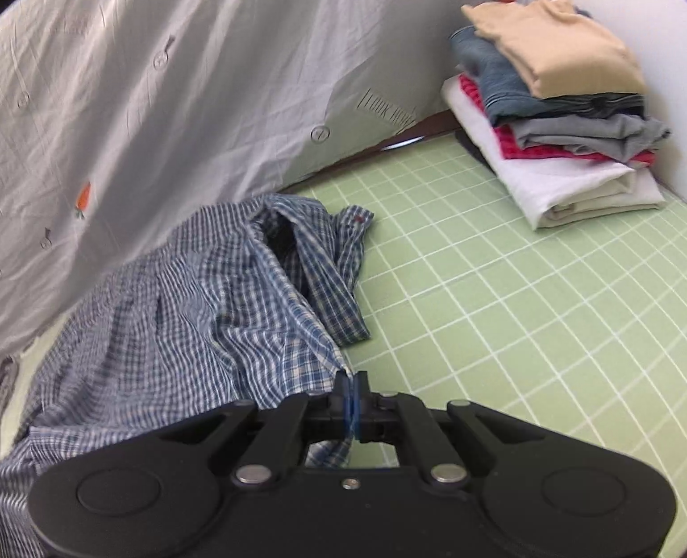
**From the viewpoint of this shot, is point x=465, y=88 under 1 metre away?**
Yes.

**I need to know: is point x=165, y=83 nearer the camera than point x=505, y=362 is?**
No.

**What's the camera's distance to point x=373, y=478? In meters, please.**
0.054

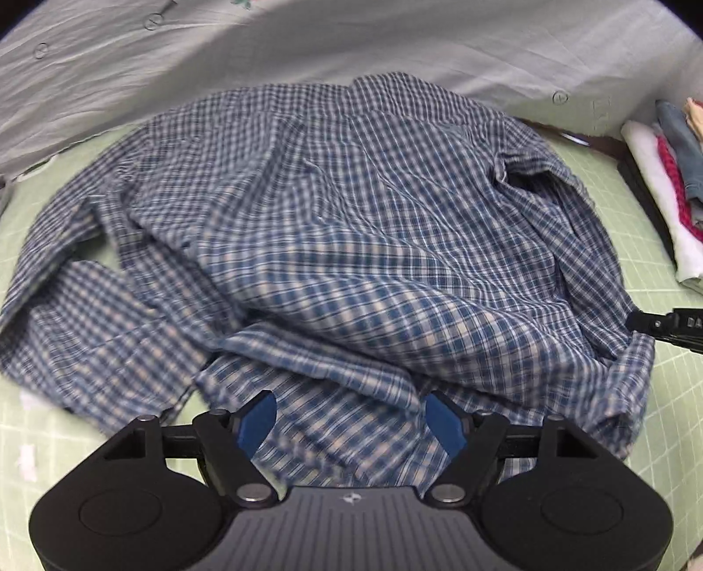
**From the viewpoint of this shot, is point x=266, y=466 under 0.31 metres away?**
Yes.

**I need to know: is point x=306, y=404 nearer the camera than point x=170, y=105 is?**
Yes.

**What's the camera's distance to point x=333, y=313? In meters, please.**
0.187

